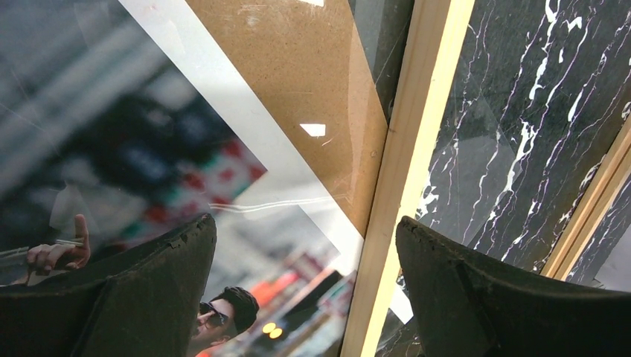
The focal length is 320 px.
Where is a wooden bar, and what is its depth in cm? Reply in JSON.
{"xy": [441, 16], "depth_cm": 13.8}
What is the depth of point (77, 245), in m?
0.127
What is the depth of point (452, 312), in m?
0.090
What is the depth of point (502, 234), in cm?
30.9
